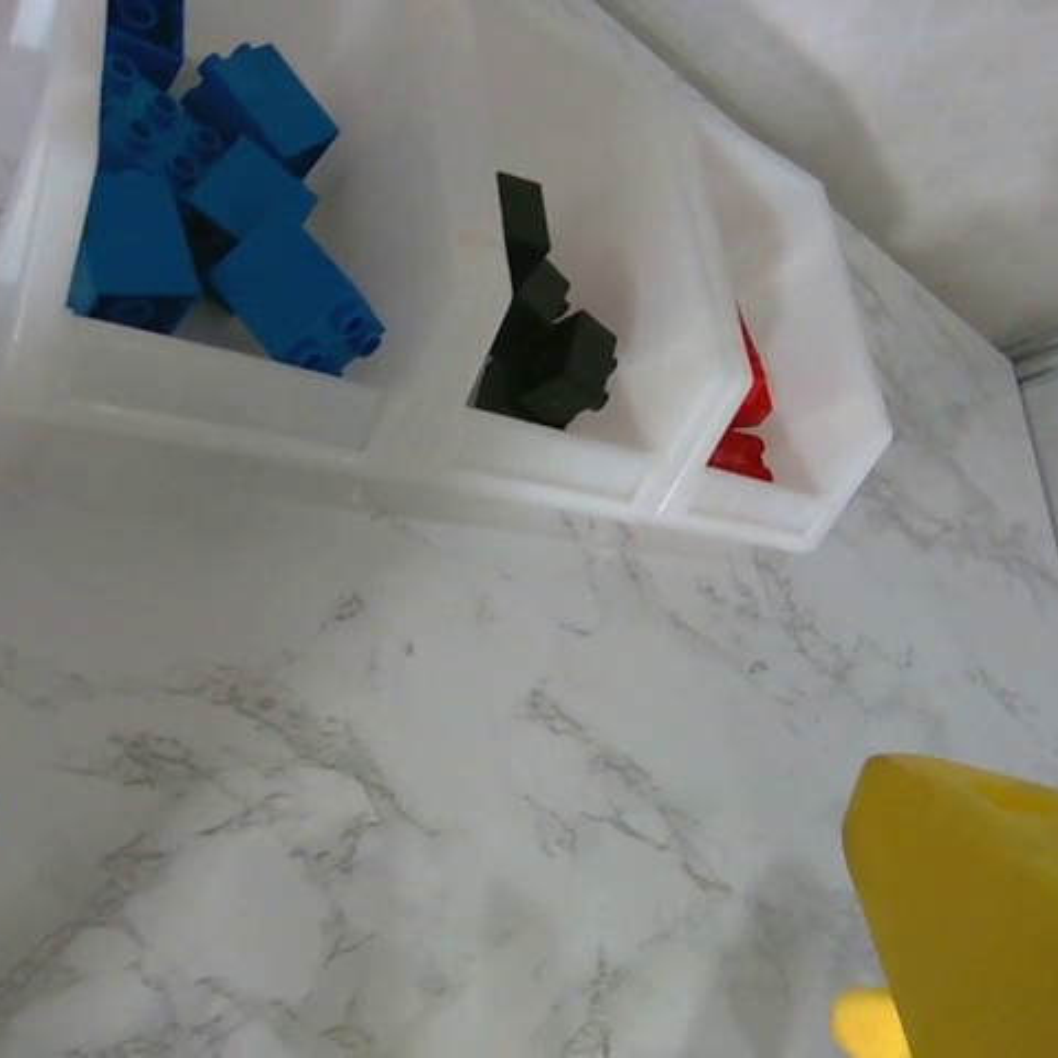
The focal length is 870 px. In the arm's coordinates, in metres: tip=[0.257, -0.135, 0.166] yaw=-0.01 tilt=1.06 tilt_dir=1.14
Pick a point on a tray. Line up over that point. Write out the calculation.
Tray: pixel (364, 430)
Spot straight below the gripper: (39, 841)
Error right in the image ≈ 0.065 m
Error up in the image ≈ 0.120 m
Image right, in the arm's axes = (cos(yaw), sin(yaw)) = (cos(-0.01), sin(-0.01)) = (1.000, -0.010)
Image up, in the arm's axes = (-sin(yaw), cos(yaw)) = (0.010, 1.000)
Move = error right × image right + error up × image up = 0.065 × (1.000, -0.010) + 0.120 × (0.010, 1.000) = (0.066, 0.119) m
New position = tip + move = (0.257, -0.135) + (0.066, 0.119) = (0.323, -0.016) m
Length of the move = √(0.066² + 0.119²) = 0.136 m
Already lined up (within 0.02 m)? 0.136 ≥ 0.02, so no
